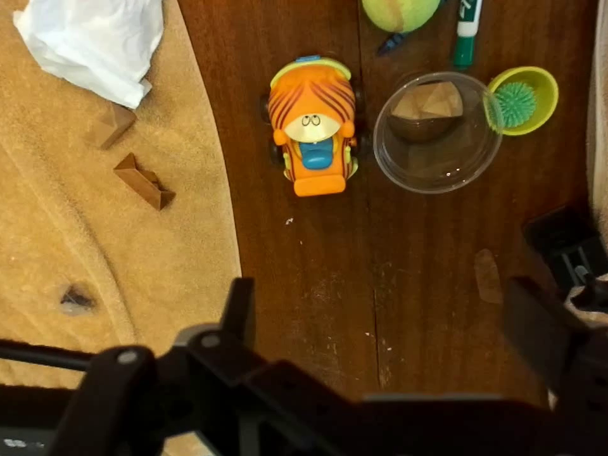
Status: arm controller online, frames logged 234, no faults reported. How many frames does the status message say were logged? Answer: The status message says 234 frames were logged.
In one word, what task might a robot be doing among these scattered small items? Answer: Tidying
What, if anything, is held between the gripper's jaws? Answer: The gripper isn't holding anything.
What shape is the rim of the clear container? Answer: The rim of the clear container is round.
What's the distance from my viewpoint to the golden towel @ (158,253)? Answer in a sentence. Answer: The camera sees the golden towel @ (158,253) at a depth of 56.2 centimetres.
